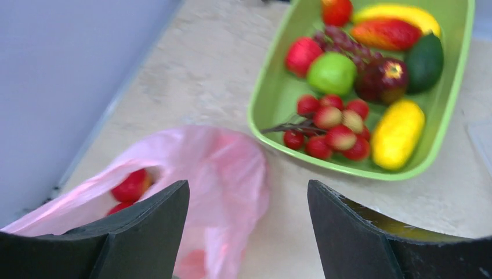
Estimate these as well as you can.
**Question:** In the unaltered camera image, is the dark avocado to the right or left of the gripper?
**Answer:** Right.

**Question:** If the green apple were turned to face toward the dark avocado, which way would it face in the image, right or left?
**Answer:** Right.

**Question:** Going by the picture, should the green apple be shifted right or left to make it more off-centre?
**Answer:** Right.

